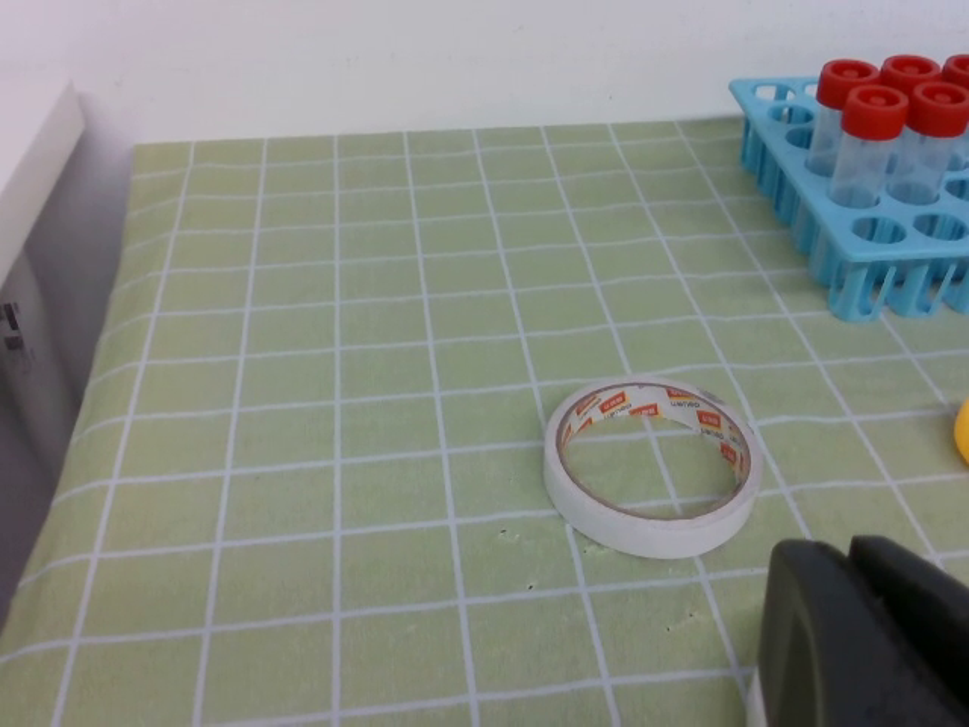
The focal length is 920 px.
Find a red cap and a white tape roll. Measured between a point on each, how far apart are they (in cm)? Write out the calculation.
Red cap: pixel (875, 109), depth ≈ 48.2 cm
White tape roll: pixel (613, 526), depth ≈ 39.2 cm
Difference in the image plane ≈ 25.0 cm
Depth difference = 48.2 - 39.2 = 9.0 cm
Distance = √(difference in the image plane² + depth difference²) = √(25.0² + 9.0²) = 26.6 cm
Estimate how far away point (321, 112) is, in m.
0.70
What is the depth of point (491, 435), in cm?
45.7
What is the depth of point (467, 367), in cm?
49.7
